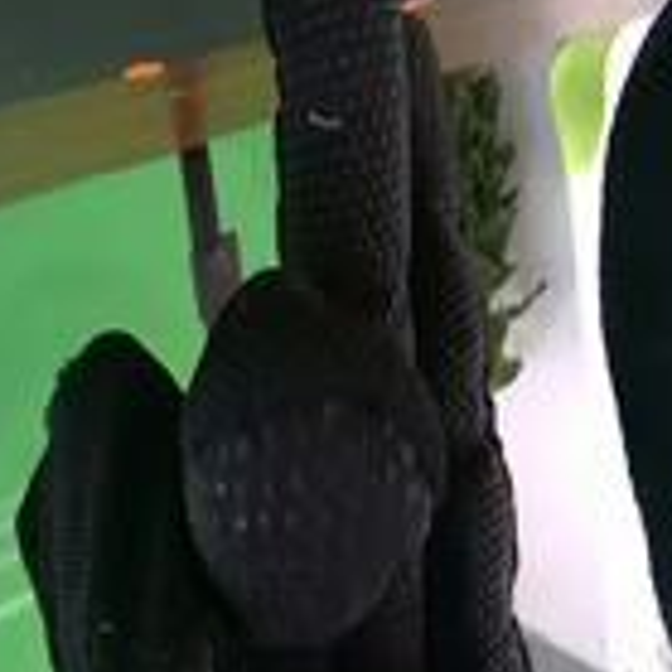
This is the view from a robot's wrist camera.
Q: Which one is closer to the lens, pixel x=16, y=394 or pixel x=490, y=181, in this image?
A: Pixel x=16, y=394
Q: please estimate depth for pixel x=519, y=403
A: 3.0 m
Q: in the picture how much farther away pixel x=597, y=572 is than pixel x=60, y=321
A: 1.7 m
Q: How far off is pixel x=60, y=321 from pixel x=597, y=572?
A: 2.6 m
Q: Let me know the depth of pixel x=534, y=418.
A: 2.9 m
Q: Is the separation between pixel x=524, y=321 and the camera under 1 m? True or false?
A: False
Q: Can you measure pixel x=524, y=321 to pixel x=534, y=418?
A: 0.3 m
Q: Estimate how far pixel x=490, y=181 lies from pixel x=16, y=394 in the physical scene.
A: 2.3 m
